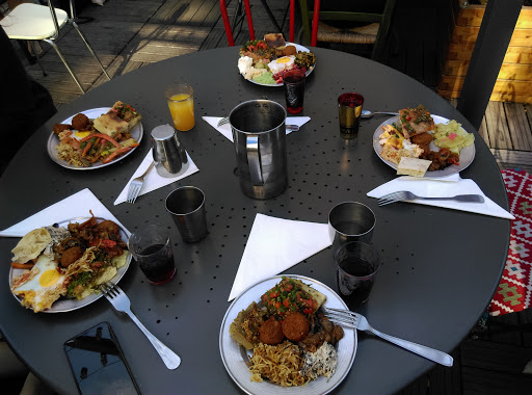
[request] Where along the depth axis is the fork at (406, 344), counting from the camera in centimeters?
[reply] about 86.3 centimeters
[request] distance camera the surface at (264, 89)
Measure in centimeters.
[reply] about 138.3 centimeters
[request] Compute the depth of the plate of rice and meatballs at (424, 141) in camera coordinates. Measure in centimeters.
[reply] about 114.6 centimeters
